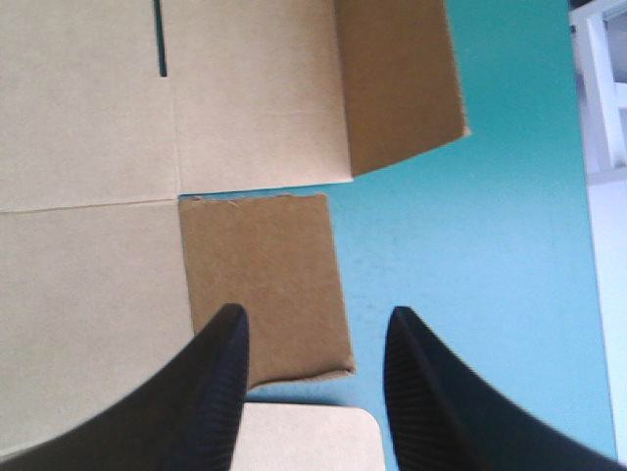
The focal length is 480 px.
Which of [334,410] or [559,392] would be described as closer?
[334,410]

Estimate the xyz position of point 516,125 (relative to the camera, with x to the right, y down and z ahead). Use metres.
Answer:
(0.160, -0.069, 0.382)

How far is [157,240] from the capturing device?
0.239 m

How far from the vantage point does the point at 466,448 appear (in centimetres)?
6.5

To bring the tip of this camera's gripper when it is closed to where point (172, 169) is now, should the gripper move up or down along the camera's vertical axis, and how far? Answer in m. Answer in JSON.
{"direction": "up", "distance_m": 0.054}

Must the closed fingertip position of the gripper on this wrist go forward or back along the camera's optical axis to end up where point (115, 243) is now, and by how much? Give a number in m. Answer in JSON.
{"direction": "forward", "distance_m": 0.106}

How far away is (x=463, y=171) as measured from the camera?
0.352m

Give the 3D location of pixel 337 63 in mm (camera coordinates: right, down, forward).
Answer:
(16, -94, 304)

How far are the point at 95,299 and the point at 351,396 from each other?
6.10 inches

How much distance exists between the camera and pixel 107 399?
0.222 meters

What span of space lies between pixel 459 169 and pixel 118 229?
0.235 metres

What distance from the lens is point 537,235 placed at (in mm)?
381

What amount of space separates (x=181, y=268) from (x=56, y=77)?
105mm

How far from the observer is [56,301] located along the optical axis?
214 millimetres

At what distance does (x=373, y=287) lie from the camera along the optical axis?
303 mm

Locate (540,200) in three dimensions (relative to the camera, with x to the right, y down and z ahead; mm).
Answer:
(181, -9, 386)

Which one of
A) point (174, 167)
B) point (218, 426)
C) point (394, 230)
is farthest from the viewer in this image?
point (394, 230)

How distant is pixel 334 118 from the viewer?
0.300 meters

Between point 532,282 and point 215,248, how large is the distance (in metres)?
0.252

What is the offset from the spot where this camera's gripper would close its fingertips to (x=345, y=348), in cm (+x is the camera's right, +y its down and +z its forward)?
(1.8, 4.9, 16.7)

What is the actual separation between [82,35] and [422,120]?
16.8 centimetres

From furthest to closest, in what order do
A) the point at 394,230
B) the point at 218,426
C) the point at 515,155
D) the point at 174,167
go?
the point at 515,155
the point at 394,230
the point at 174,167
the point at 218,426

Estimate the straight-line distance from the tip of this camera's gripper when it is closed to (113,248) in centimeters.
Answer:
14.3

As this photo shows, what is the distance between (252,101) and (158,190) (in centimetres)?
7.4

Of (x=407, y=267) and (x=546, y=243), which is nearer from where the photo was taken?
(x=407, y=267)

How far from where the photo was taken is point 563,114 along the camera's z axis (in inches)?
16.09
